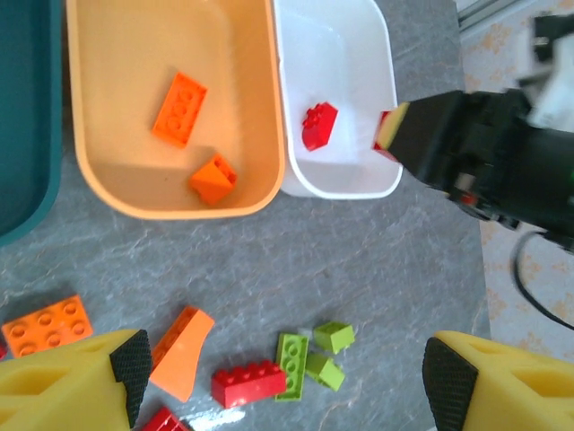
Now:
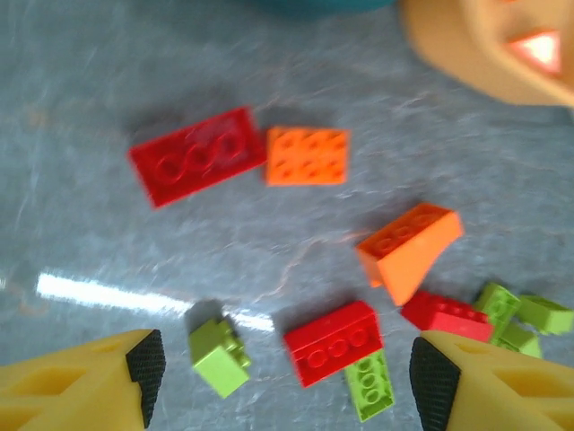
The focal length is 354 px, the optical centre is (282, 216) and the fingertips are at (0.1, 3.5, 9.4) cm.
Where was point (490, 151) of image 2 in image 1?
[228, 243]
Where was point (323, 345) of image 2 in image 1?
out of view
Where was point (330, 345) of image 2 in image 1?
out of view
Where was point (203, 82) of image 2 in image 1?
out of view
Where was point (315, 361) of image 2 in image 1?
out of view
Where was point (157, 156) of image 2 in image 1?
out of view
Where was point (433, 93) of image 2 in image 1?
[155, 228]
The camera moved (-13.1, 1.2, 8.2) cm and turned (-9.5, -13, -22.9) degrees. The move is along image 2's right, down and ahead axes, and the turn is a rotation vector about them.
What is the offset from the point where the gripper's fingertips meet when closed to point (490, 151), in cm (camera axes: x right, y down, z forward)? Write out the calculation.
Same point in image 1: (228, 243)
Lens distortion: small
Without the rotation = (228, 243) rotated by (9.5, 13, 22.9) degrees = (312, 178)
Parallax in x = 312 - 490 = -178 px
Pixels from centre = 312 - 282 = 30 px
Depth = (focal length * move right - pixels from centre * move ahead) / parallax = (354 * (-13.1) - 30 * 8.2) / (-178) = (-4637.4 - 246) / (-178) = -4883.4 / (-178) = 27.4 cm
Right of the camera ≈ 16.2 cm
Down from the camera ≈ -5.1 cm
Offset = (right, down, depth) - fingertips = (16.2, -5.1, 27.4) - (0.1, 3.5, 9.4) = (16.1, -8.6, 18.0) cm
Between the fingers? no
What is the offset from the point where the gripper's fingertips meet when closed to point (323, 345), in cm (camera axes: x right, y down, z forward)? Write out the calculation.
Same point in image 1: out of view, so can't triangulate
Estimated depth ≈ 23.2 cm
Right of the camera = (x - centre x) * depth / focal length = (323 - 282) * 23.2 / 354 = 2.7 cm
Down from the camera = (y - centre y) * depth / focal length = (345 - 216) * 23.2 / 354 = 8.5 cm
Offset = (right, down, depth) - fingertips = (2.7, 8.5, 23.2) - (0.1, 3.5, 9.4) = (2.6, 5.0, 13.8) cm
Between the fingers? no
